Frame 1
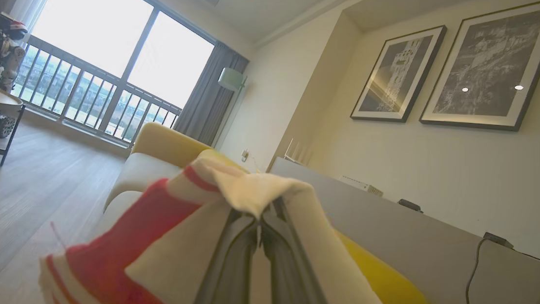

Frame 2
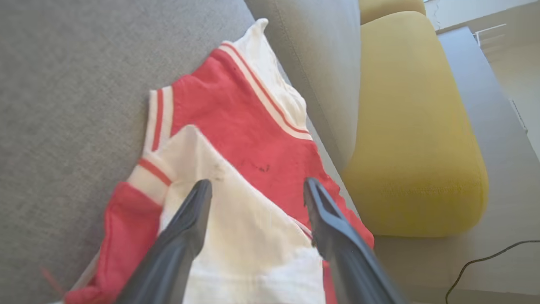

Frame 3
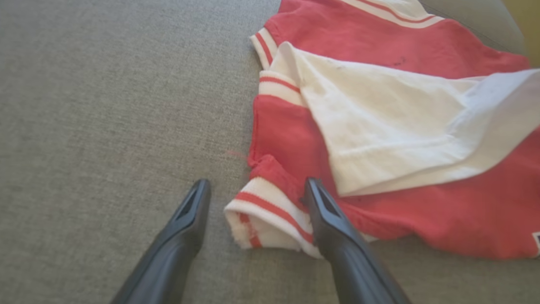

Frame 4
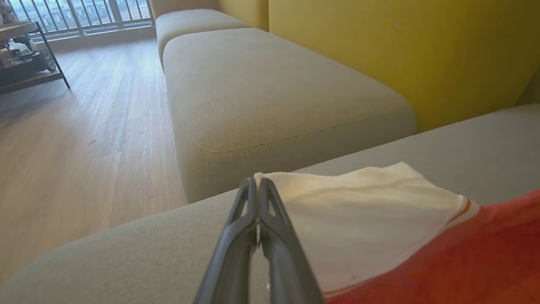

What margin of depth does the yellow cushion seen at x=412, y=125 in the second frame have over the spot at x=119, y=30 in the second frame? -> Estimated 2 feet.
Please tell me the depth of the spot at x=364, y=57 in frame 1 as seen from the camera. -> I'd estimate 6 feet.
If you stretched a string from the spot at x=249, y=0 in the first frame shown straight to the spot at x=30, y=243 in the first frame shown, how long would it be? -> That's roughly 10 feet.
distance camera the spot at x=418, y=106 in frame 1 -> Close to 4 feet.
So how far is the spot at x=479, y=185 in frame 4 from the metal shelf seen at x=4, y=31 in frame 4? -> roughly 7 feet
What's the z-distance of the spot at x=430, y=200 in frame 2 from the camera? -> Somewhere near 2 feet.
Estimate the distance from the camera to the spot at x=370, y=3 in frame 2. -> It's roughly 5 feet from the lens.
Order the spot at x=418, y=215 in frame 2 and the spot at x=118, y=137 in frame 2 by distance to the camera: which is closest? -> The spot at x=118, y=137 in frame 2, it seems.
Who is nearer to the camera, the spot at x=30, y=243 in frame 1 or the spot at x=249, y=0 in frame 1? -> Pretty sure it's the spot at x=30, y=243 in frame 1.
